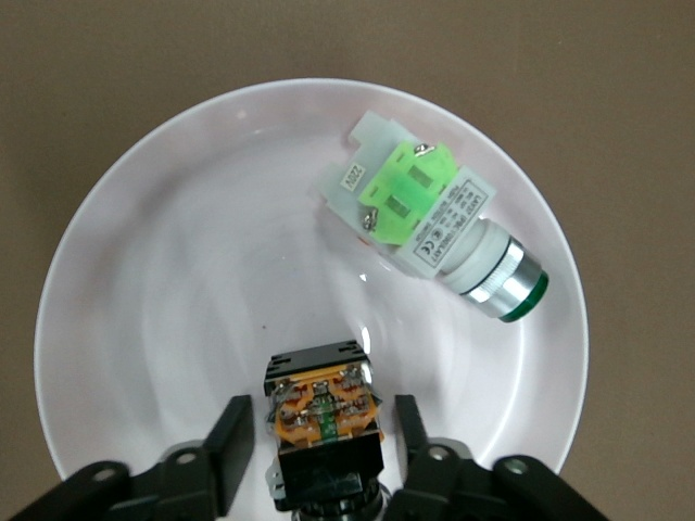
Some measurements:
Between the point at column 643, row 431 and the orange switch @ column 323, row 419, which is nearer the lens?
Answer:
The orange switch @ column 323, row 419
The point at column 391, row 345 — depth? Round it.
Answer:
16 centimeters
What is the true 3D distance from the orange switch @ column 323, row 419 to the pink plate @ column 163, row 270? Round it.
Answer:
8 centimeters
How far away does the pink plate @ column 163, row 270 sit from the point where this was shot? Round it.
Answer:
15 centimeters
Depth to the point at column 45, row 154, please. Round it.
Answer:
15 centimeters
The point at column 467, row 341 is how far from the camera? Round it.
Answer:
16 centimeters
